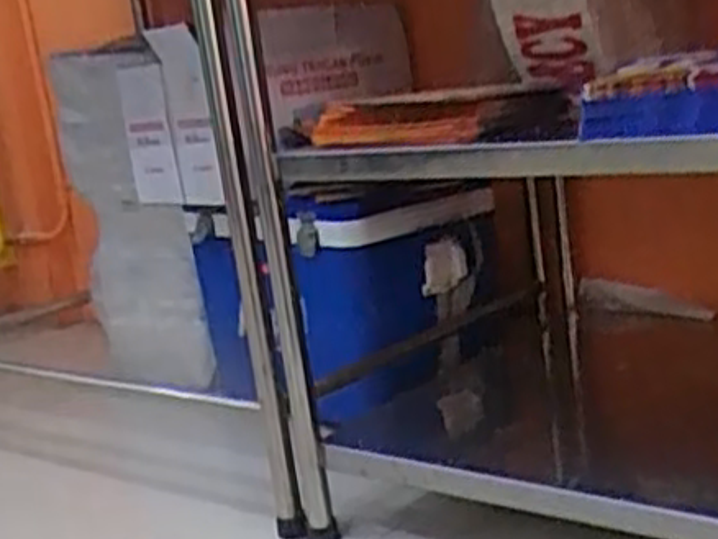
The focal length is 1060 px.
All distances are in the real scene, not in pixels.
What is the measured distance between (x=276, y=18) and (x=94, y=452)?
2.537 ft

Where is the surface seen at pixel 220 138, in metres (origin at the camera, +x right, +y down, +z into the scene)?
(-0.198, -0.188, 1.555)

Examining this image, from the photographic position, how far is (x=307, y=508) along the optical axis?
4.299ft

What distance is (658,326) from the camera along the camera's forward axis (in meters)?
1.517

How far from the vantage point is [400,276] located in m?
1.592

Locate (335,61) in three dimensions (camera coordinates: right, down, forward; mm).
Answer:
(-33, -300, 1545)

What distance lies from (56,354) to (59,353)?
0.011 metres

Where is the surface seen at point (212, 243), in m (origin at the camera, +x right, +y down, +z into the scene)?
(-0.231, -0.041, 1.712)

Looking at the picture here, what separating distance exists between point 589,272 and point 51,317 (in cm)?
124.5

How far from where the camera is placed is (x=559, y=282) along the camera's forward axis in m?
1.597

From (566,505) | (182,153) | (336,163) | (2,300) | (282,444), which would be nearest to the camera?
(566,505)

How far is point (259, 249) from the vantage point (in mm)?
1608

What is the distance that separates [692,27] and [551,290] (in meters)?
0.455

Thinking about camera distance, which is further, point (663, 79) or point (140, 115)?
point (140, 115)

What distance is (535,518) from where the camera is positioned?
3.455 feet

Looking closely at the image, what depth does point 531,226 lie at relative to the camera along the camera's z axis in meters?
1.539

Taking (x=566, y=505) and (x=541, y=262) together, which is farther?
(x=541, y=262)

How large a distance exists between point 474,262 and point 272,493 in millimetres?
452

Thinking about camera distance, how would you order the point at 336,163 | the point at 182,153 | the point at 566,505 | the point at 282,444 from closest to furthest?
the point at 566,505 → the point at 336,163 → the point at 282,444 → the point at 182,153

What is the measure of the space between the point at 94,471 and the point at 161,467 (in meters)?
0.195

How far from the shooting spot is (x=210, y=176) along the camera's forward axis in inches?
61.53

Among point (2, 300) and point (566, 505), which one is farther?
point (2, 300)

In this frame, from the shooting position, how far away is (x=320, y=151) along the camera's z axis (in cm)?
116.6
